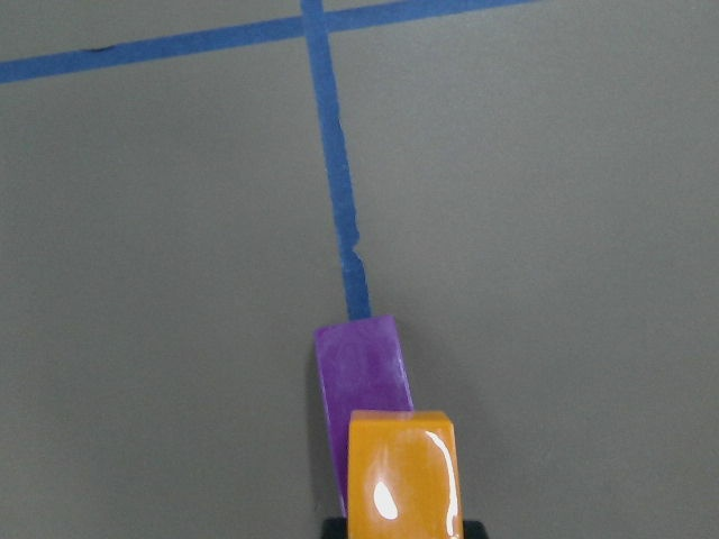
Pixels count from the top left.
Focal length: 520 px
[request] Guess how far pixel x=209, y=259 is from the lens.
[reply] 21.9 centimeters
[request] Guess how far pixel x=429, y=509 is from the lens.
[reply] 13.9 centimeters
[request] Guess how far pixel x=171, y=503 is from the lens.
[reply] 20.7 centimeters
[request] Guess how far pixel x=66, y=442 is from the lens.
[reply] 21.0 centimeters
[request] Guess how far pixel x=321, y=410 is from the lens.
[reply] 21.1 centimeters
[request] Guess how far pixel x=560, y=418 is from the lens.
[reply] 21.1 centimeters
